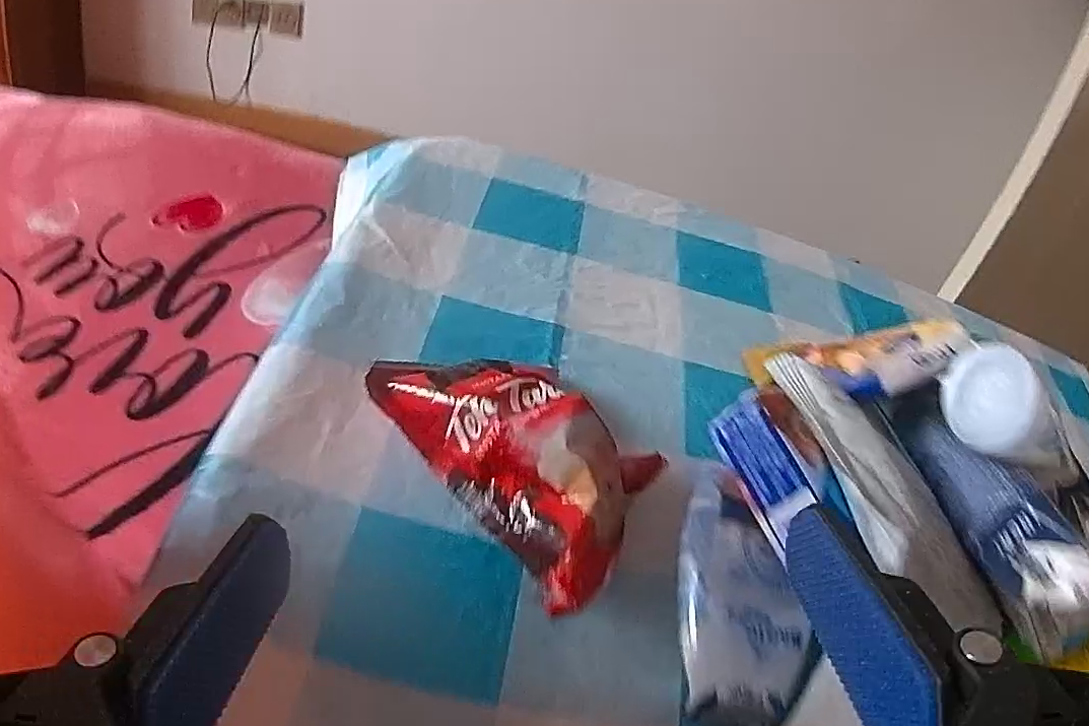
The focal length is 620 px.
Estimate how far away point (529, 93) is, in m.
1.328
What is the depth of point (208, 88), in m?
1.441
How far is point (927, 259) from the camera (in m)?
1.383
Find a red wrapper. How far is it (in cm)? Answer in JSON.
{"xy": [521, 447], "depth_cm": 18.7}
